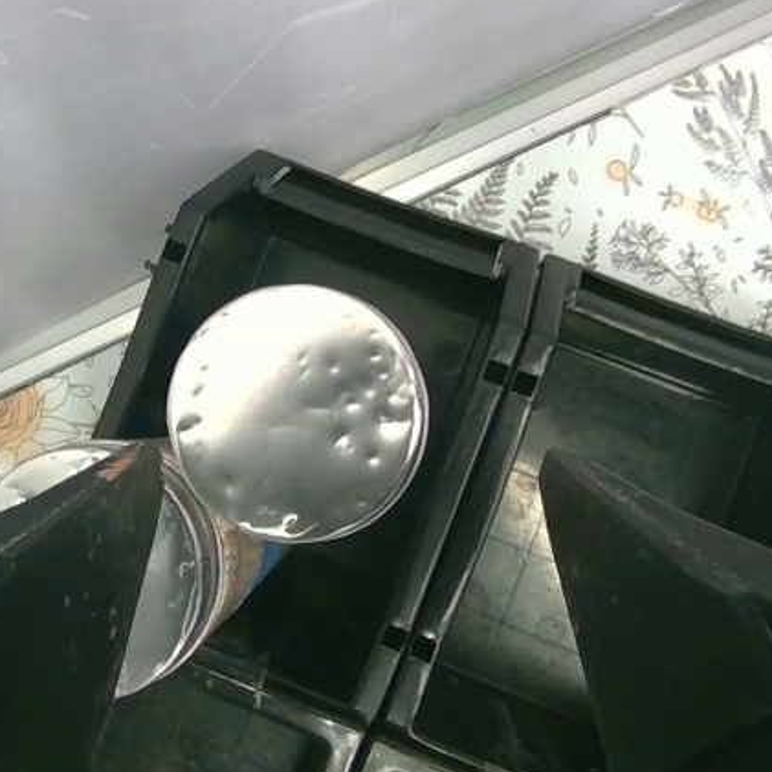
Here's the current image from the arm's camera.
Q1. If the left and right halves of the photo were swapped, would the part of the black tray at pixel (750, 431) end up in the right half?
A1. No

Q2. Would pulling the black tray at pixel (750, 431) to the left bring it closer to the centre of the photo?
A2. Yes

